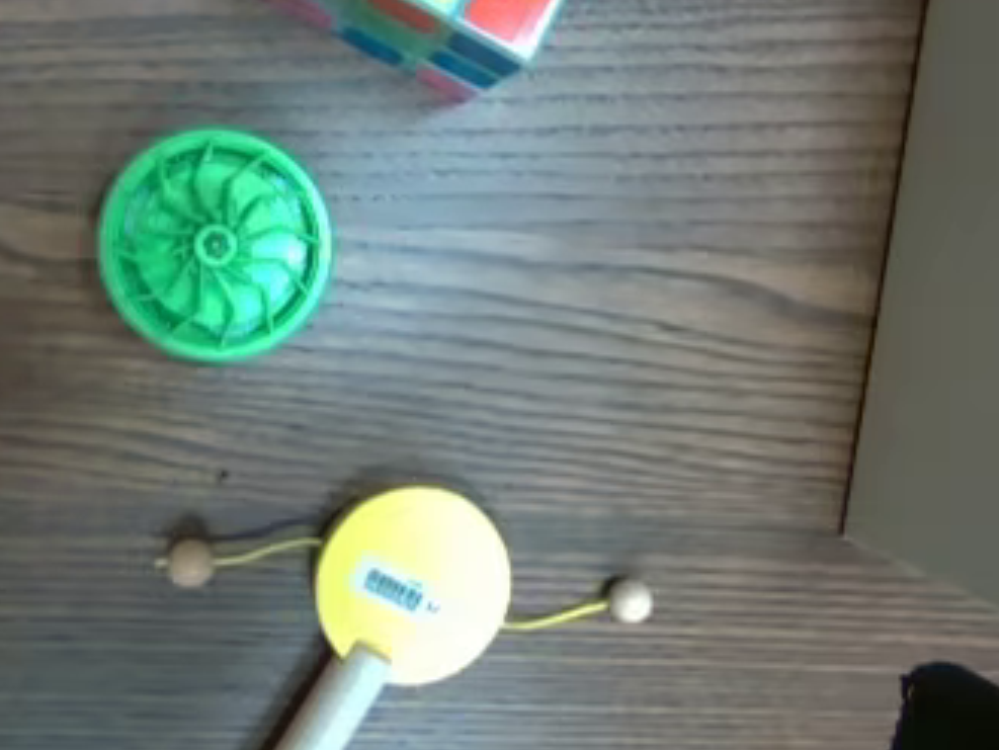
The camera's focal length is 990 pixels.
Question: Suppose something hits the green disc on the side next to the yellow rattle drum. Does the green disc move left or right in the image?
Answer: left

Question: Which would be the incorrect pick if the instruction was 'take the one on the left in this view', the yellow rattle drum or the green disc?
Answer: the yellow rattle drum

Question: If each object's y is its pixel distance from the top edge of the image, which is farther from zero, the green disc or the yellow rattle drum?
Answer: the yellow rattle drum

